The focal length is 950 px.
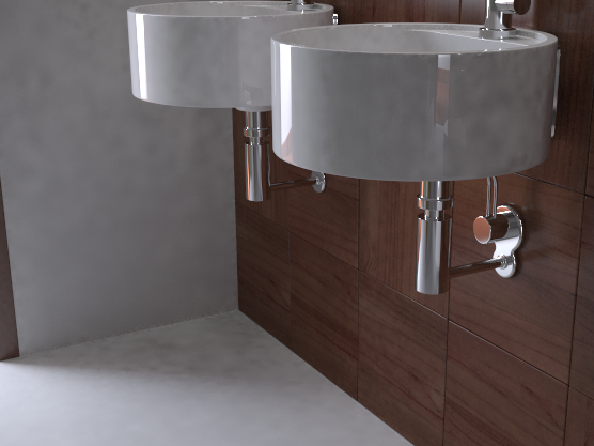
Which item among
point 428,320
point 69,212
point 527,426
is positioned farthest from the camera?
point 69,212

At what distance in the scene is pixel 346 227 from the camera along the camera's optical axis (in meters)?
2.05

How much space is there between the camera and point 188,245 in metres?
2.54

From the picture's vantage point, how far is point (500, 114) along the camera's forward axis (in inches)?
48.7

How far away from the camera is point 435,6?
1.67 m

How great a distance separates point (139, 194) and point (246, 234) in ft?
1.01

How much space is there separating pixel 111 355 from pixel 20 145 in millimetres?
564

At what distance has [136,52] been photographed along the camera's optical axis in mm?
1844

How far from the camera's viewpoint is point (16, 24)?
2181mm

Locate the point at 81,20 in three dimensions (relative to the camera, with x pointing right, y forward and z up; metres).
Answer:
(-0.51, 2.25, 0.48)

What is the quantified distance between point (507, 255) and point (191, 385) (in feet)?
3.09

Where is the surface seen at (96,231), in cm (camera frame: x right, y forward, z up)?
(-51, 240, -2)

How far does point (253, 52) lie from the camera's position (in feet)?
5.73

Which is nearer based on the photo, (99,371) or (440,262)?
(440,262)

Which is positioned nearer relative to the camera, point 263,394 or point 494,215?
point 494,215

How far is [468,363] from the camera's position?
5.70ft

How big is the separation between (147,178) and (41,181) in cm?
27

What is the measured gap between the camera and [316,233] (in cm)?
218

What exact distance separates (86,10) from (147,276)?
70 cm

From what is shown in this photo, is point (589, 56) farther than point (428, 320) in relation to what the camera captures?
No

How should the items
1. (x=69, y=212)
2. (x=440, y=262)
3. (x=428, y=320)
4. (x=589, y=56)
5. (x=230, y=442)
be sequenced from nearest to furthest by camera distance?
(x=589, y=56) → (x=440, y=262) → (x=428, y=320) → (x=230, y=442) → (x=69, y=212)

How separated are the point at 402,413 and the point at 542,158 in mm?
816

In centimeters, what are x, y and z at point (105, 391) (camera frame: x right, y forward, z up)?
(-44, 220, -39)
